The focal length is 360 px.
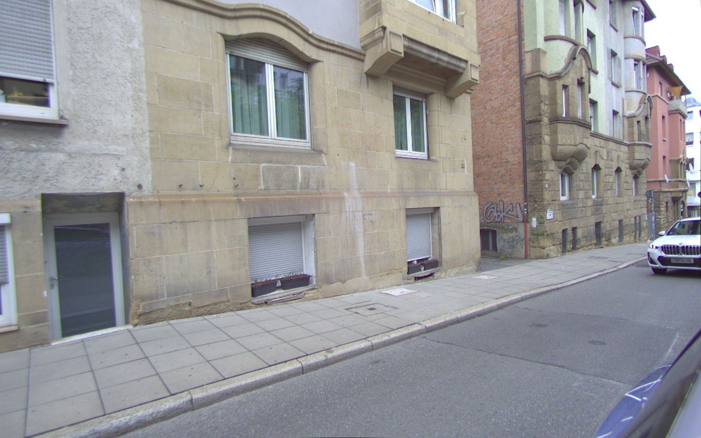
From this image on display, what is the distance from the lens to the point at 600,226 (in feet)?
62.0

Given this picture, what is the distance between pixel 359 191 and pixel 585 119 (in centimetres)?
1237

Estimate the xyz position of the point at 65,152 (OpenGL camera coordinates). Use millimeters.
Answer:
(-3613, 769, -4672)

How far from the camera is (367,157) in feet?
26.7

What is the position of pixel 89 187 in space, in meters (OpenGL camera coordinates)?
(-3.42, 0.36, -4.84)

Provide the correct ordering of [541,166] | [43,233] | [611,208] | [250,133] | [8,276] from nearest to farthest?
1. [8,276]
2. [43,233]
3. [250,133]
4. [541,166]
5. [611,208]

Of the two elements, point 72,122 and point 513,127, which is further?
point 513,127

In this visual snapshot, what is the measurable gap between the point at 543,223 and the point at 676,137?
91.0 ft

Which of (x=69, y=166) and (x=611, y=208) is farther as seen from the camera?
(x=611, y=208)

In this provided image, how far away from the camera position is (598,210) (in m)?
18.0

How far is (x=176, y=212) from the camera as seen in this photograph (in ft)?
18.0

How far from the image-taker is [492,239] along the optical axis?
53.3ft

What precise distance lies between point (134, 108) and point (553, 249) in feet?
49.0

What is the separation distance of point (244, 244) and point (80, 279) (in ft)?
7.83

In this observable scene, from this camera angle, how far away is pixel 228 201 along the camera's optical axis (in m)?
5.96

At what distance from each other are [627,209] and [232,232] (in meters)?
24.1

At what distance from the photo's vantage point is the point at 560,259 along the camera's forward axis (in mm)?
13609

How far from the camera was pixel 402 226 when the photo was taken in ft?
28.7

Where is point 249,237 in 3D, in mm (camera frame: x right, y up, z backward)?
(-1776, -397, -6654)

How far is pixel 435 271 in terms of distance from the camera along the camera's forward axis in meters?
9.58

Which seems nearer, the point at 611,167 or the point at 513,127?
the point at 513,127

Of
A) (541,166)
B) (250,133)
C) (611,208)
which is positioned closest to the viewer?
(250,133)

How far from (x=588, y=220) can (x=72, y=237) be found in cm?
1938
